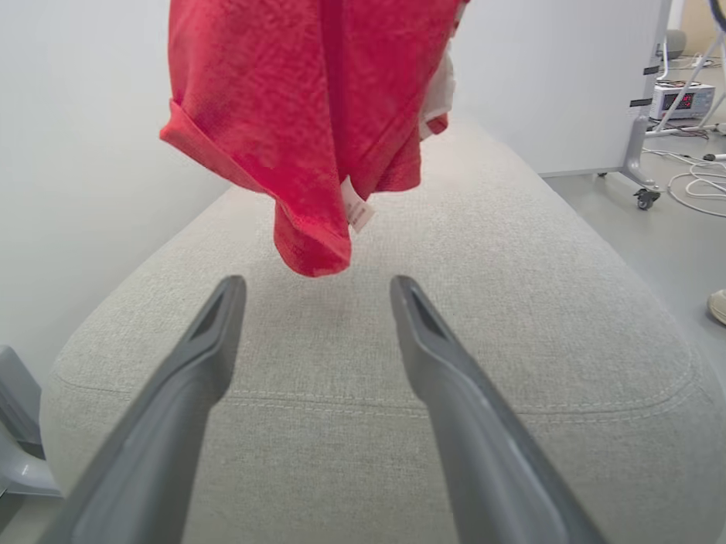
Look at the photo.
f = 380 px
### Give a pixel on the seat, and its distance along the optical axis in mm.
(530, 304), 284 mm

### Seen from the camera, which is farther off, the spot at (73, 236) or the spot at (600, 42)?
The spot at (600, 42).

